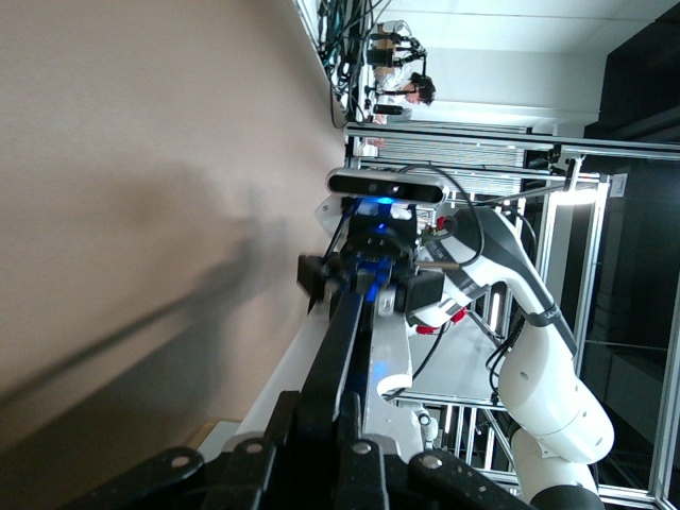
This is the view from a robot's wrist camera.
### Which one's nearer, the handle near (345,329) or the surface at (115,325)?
handle near (345,329)

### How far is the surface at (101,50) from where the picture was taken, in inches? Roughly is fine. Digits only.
9

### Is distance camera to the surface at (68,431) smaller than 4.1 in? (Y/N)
N

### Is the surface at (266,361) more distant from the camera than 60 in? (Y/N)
N

